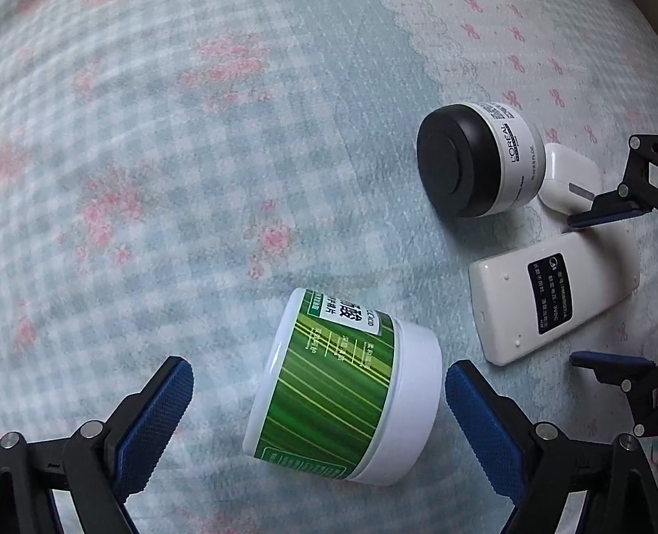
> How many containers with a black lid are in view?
One
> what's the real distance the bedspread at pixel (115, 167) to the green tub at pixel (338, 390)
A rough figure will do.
16 centimetres or so.
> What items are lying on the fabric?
A green-labelled white tub, a black-lidded white bottle, a small white case-like object and a white device with a black label
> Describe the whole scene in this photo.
A white tub with a green label lies on its side on a pale blue and white checked fabric with pink flowers. To the upper right are a white bottle with a black lid, a small white case-like object and a white rectangular device with a black label. Black gripper parts with blue pads reach in from the lower edge and the right side.
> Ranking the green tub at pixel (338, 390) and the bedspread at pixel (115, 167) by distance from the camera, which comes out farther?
The bedspread, by depth.
